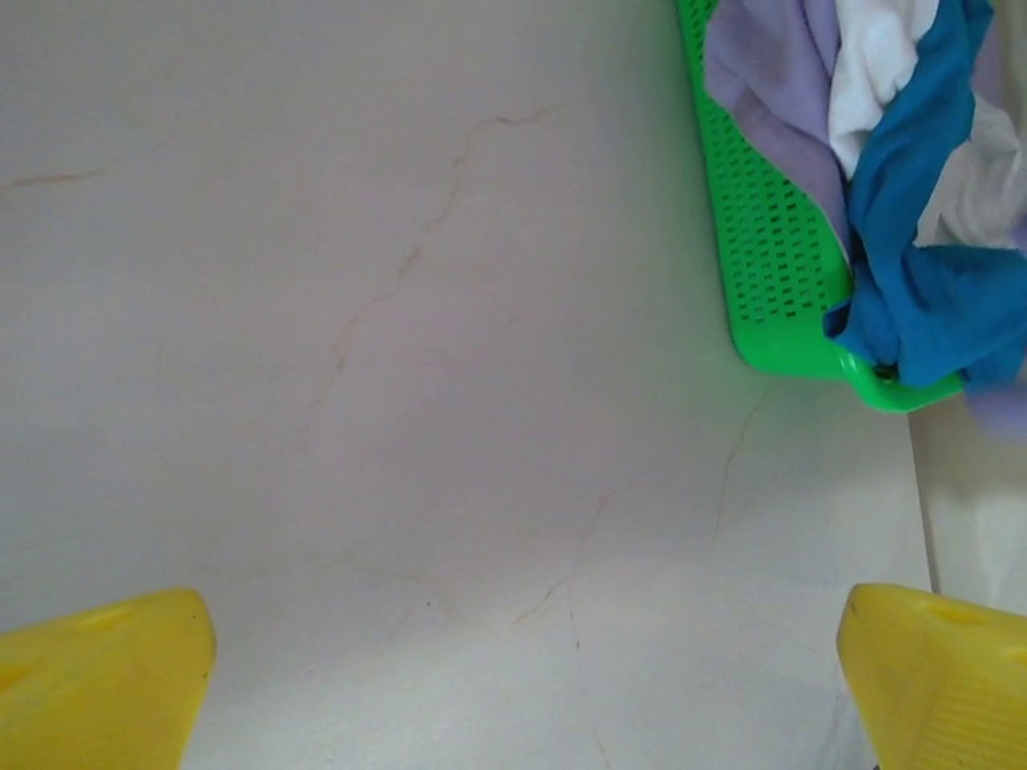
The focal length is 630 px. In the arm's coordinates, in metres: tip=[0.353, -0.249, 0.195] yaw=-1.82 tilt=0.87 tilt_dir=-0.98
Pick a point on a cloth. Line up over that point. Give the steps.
Cloth: pixel (936, 312)
Where the gripper would land: (226, 542)
Error right in the picture ≈ 0.299 m
Error up in the picture ≈ 0.103 m
Picture right, in the arm's axes = (cos(yaw), sin(yaw)) = (cos(-1.82), sin(-1.82)) = (-0.247, -0.969)
Picture up, in the arm's axes = (-sin(yaw), cos(yaw)) = (0.969, -0.247)
Move = error right * picture right + error up * picture up = 0.299 * (-0.247, -0.969) + 0.103 * (0.969, -0.247) = (0.026, -0.315) m
Goal = tip + move = (0.353, -0.249) + (0.026, -0.315) = (0.379, -0.564) m
Length of the move = sqrt(0.026^2 + (-0.315)^2) = 0.316 m
Lined up before moving (within 0.02 m)? 0.316 >= 0.02, so no
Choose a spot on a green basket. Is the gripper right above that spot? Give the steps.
Green basket: pixel (787, 273)
Where the gripper would land: (226, 542)
Error right in the picture ≈ 0.288 m
Error up in the picture ≈ 0.141 m
Picture right, in the arm's axes = (cos(yaw), sin(yaw)) = (cos(-1.82), sin(-1.82)) = (-0.247, -0.969)
Picture up, in the arm's axes = (-sin(yaw), cos(yaw)) = (0.969, -0.247)
Move = error right * picture right + error up * picture up = 0.288 * (-0.247, -0.969) + 0.141 * (0.969, -0.247) = (0.065, -0.314) m
Goal = tip + move = (0.353, -0.249) + (0.065, -0.314) = (0.418, -0.563) m
Length of the move = sqrt(0.065^2 + (-0.314)^2) = 0.321 m
Lined up (within 0.02 m)? 0.321 >= 0.02, so no
